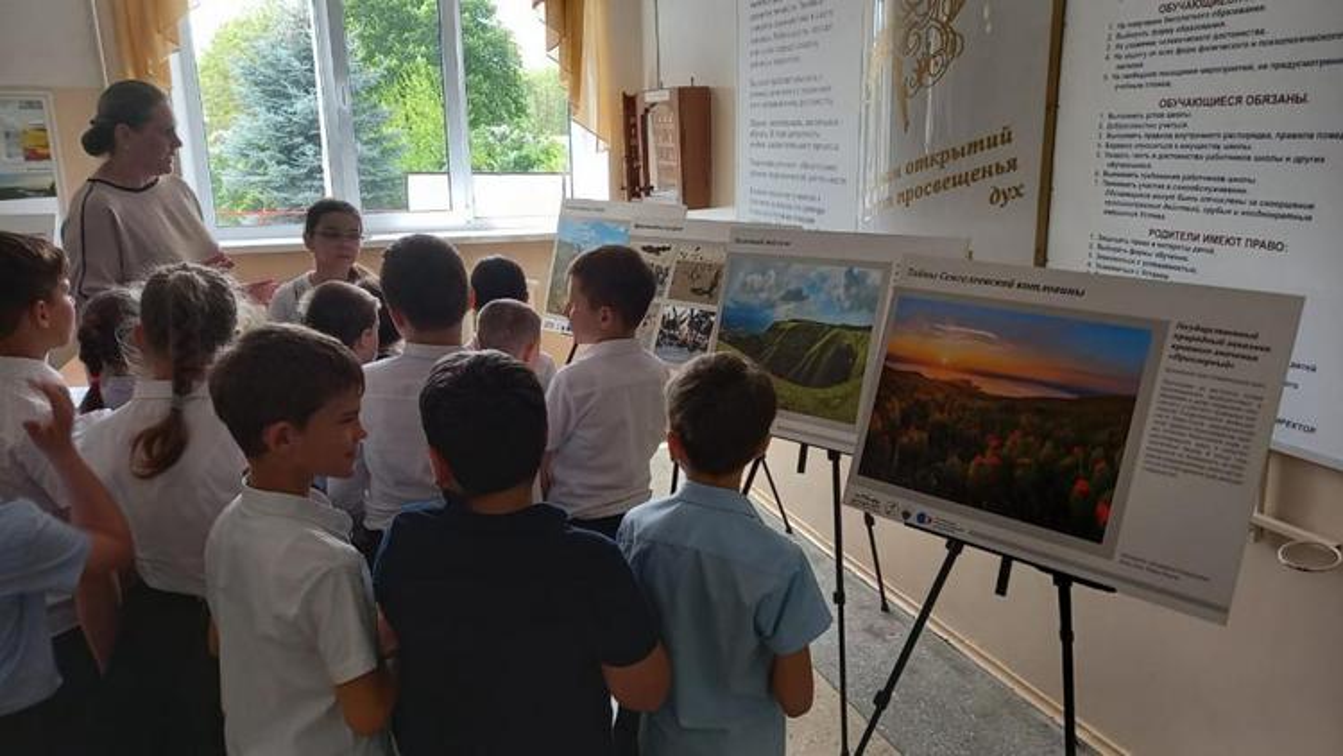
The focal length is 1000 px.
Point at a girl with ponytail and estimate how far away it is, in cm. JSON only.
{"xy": [167, 515], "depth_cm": 177.1}
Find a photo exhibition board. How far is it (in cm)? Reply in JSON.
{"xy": [1078, 421], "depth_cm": 177.5}
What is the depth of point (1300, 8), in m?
1.857
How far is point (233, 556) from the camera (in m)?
1.463
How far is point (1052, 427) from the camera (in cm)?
180.1
